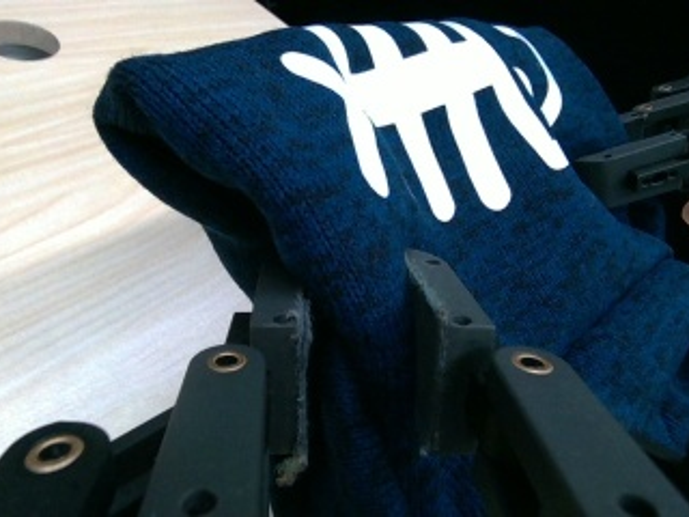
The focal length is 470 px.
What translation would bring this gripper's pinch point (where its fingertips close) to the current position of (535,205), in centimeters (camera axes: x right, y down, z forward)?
(5.4, -2.3, 2.6)

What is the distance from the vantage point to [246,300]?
0.817 feet

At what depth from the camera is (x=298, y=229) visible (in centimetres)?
8.2

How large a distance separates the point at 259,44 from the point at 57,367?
0.547 ft

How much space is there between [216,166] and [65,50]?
0.326 metres

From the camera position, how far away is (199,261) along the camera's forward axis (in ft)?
0.829

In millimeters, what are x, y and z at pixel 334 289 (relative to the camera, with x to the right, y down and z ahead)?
(-2, 6, 84)

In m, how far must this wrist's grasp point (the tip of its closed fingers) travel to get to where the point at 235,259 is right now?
0.031

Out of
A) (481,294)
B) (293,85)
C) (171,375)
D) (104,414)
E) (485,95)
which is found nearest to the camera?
(293,85)

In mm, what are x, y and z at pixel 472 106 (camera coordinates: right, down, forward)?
(37, -45, 140)

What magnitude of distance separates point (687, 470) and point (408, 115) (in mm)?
91

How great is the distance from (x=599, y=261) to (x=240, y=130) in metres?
0.113

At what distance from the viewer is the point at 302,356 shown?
8.0 cm

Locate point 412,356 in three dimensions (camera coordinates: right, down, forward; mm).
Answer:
(12, 18, 88)

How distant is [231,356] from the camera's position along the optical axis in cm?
6.9

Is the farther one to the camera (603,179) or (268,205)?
(603,179)

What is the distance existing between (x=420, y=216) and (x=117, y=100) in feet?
0.224

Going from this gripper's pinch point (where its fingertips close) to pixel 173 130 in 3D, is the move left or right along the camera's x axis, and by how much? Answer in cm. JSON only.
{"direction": "left", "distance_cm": 3.1}

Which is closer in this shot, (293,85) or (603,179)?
(293,85)

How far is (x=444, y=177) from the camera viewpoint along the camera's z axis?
125mm

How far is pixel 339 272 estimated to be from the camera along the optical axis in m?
0.084

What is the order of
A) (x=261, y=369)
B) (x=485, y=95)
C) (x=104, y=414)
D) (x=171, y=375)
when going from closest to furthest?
(x=261, y=369) → (x=485, y=95) → (x=104, y=414) → (x=171, y=375)

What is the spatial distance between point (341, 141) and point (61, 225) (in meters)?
0.202

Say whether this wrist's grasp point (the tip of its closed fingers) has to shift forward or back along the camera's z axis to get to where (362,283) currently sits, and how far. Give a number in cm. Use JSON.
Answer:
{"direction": "back", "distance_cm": 2.9}

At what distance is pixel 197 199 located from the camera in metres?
0.097

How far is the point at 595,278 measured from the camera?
0.140 m

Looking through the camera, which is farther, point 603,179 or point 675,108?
point 675,108
